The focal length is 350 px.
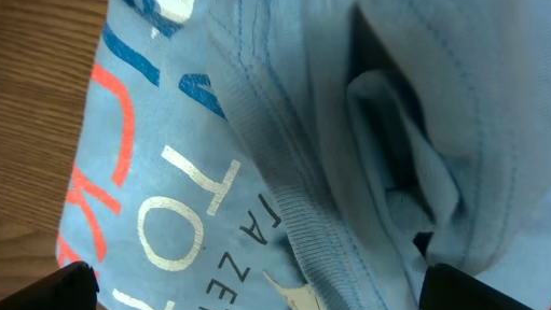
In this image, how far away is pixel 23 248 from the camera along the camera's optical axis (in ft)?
0.718

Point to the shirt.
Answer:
[239,155]

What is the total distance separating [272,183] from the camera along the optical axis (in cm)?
11.3

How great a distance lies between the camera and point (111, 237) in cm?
16.5

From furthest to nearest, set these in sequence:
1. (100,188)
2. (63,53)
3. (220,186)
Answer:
(63,53)
(100,188)
(220,186)

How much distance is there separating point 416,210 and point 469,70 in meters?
0.046

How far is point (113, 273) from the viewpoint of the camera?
0.553 feet

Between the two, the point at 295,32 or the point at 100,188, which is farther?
the point at 100,188

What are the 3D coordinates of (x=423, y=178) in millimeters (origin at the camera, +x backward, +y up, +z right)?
(-112, -7, 46)

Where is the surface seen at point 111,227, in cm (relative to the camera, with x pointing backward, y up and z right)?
(-16.3, -3.5, -7.9)

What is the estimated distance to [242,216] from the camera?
0.142m

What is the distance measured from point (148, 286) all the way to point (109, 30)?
11.8 centimetres

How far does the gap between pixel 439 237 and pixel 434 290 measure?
2.7 centimetres

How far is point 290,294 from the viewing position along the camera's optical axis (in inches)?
5.82

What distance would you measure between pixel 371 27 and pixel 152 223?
0.389ft

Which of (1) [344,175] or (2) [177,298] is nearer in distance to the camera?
(1) [344,175]

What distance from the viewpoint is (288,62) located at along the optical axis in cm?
10.6

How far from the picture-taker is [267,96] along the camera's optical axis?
0.108m
